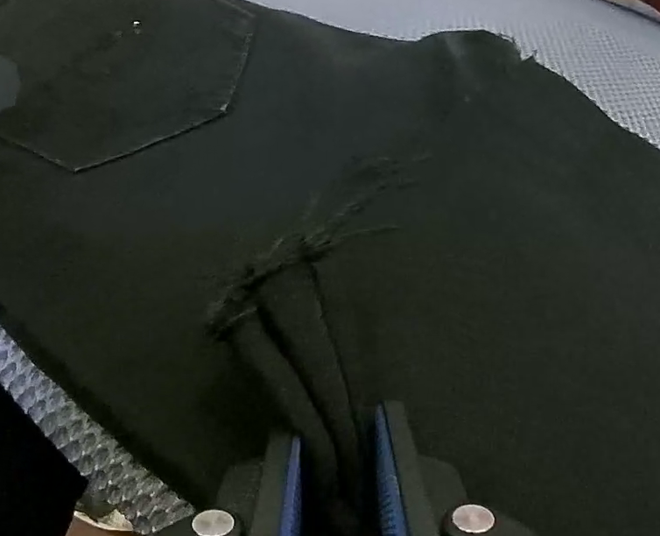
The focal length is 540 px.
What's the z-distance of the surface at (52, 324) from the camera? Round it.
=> 14 centimetres
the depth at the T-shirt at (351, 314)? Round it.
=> T-shirt not visible
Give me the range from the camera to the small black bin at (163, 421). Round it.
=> Not in view
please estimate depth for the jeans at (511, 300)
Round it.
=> 15 centimetres
